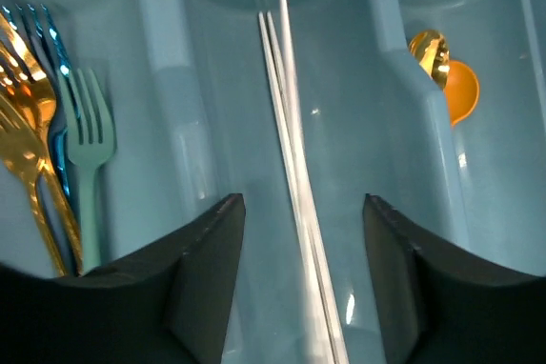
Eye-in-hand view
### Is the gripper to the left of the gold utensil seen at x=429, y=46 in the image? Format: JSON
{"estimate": true}

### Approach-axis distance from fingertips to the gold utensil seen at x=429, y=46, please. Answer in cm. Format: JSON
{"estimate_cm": 13.1}

